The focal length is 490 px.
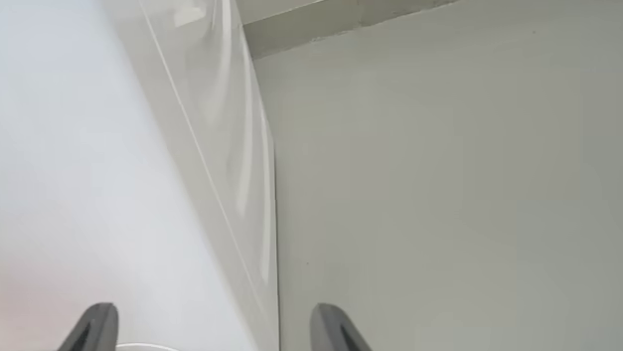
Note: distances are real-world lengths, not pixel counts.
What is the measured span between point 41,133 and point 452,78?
71.7 centimetres

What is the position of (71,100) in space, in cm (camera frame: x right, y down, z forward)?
(-12.3, -4.1, 24.7)

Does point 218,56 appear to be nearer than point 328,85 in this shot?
Yes

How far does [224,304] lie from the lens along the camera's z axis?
357 mm

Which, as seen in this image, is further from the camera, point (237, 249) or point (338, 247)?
point (338, 247)

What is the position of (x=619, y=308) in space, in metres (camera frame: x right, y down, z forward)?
(0.276, 0.123, 0.495)

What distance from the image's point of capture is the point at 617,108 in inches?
28.52

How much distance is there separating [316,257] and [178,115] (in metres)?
0.349

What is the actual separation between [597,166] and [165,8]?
53.5 centimetres

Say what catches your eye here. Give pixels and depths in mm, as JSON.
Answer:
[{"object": "washing machine", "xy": [40, 129], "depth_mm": 254}]

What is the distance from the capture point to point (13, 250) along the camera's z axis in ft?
1.000

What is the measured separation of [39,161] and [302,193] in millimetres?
471

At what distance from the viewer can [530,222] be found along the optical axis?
0.599 m

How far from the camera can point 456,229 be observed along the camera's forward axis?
60.9cm

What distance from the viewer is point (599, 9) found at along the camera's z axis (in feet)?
3.051

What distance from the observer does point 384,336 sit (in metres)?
0.507

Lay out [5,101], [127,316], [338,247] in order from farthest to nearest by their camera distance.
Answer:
[338,247] > [127,316] > [5,101]

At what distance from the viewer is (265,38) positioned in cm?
108.1
